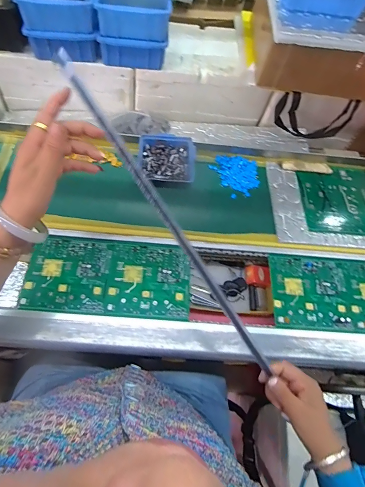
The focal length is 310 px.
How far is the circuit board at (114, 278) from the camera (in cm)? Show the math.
Endpoints: (25, 273), (189, 285)
True span ≈ 27.0 cm
Apparent span = sqrt((189 - 25)^2 + (285 - 273)^2) = 164 px
Depth = focal length * true span / apparent span = 310 * 27.0 / 164 = 51.0 cm
